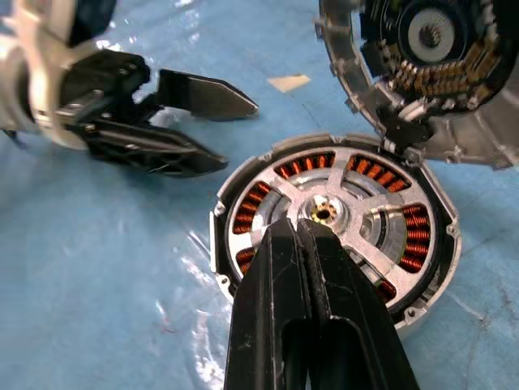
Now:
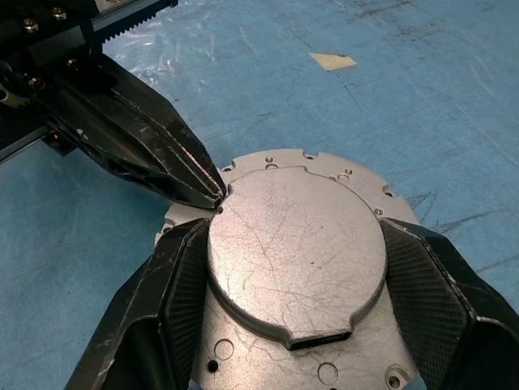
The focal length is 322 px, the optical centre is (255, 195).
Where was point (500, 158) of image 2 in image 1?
hidden
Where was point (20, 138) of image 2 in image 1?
moved
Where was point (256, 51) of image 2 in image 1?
hidden
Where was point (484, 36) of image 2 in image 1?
hidden
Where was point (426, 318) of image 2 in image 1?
on the gripper
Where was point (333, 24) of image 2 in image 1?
[287, 46]
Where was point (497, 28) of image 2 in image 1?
hidden
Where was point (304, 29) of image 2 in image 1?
[260, 57]
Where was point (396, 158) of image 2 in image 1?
hidden
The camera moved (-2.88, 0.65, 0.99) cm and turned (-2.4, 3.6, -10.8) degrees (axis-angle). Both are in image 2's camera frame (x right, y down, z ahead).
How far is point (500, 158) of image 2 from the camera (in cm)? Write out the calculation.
Same point in image 1: hidden, so can't triangulate
Depth ~ 16.9 cm
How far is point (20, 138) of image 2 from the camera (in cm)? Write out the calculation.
Same point in image 1: it moved, so can't triangulate
Depth ~ 11.0 cm
